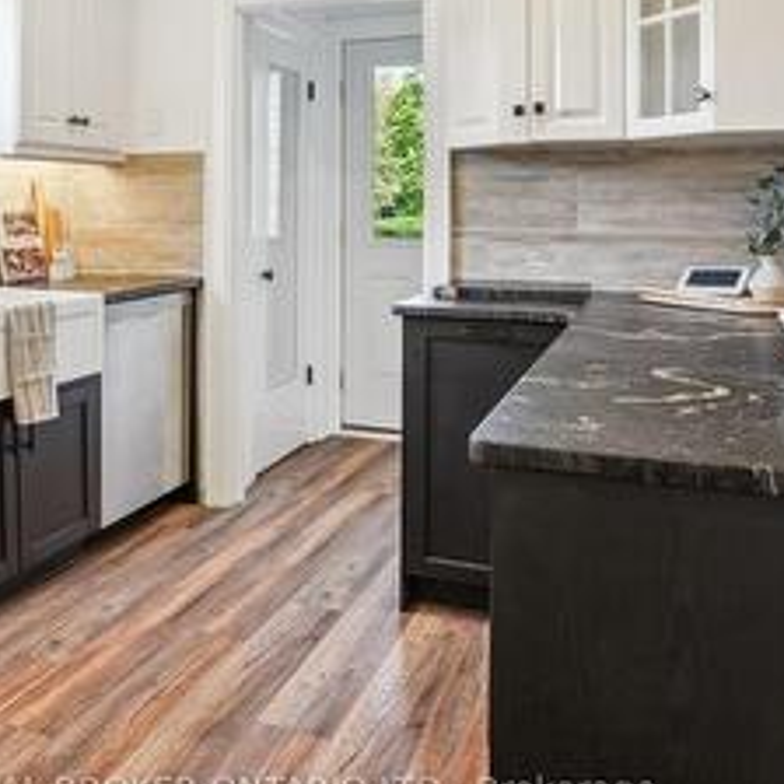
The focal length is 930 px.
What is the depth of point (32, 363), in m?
2.742
